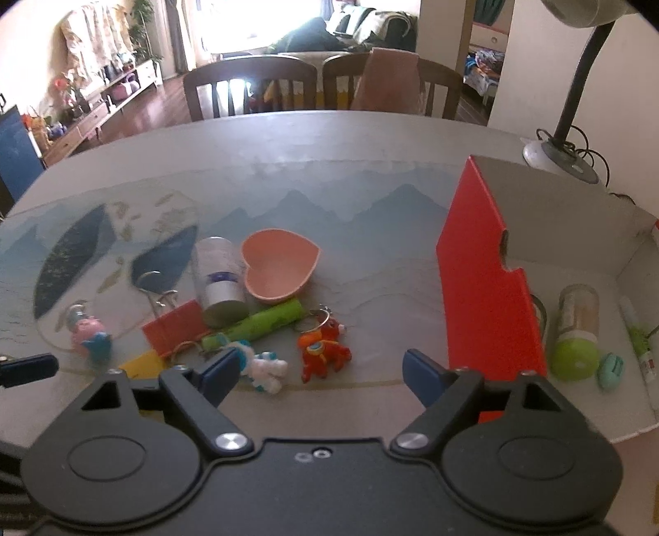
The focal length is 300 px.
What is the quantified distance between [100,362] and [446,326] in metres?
0.29

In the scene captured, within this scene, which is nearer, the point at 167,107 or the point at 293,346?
the point at 293,346

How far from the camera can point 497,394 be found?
77 millimetres

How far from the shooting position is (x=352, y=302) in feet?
0.80

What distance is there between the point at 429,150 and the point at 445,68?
57.9 centimetres

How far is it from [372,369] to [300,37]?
6.581 ft

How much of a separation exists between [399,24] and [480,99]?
5.467 feet

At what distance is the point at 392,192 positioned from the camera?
328 millimetres

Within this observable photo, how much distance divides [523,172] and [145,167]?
47.3cm

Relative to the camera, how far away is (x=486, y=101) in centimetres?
229.6

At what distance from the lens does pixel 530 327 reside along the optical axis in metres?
0.11

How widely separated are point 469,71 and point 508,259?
3.28m

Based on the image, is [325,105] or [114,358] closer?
[114,358]

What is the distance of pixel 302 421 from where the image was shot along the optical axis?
7.37 inches

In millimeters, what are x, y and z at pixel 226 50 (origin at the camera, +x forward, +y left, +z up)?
(2246, 927, 2237)

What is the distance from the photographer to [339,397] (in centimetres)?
19.7

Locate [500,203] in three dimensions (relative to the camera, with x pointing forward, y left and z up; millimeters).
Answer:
(221, -148, 67)

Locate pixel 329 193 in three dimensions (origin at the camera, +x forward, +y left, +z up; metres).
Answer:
(0.327, -0.007, 0.097)

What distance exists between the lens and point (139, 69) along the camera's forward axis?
242.8cm

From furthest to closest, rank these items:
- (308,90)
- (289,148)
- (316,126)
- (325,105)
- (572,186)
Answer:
1. (325,105)
2. (308,90)
3. (316,126)
4. (289,148)
5. (572,186)

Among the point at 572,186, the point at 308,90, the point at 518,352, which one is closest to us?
the point at 518,352

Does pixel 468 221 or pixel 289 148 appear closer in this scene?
pixel 468 221

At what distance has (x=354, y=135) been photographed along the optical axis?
413 millimetres
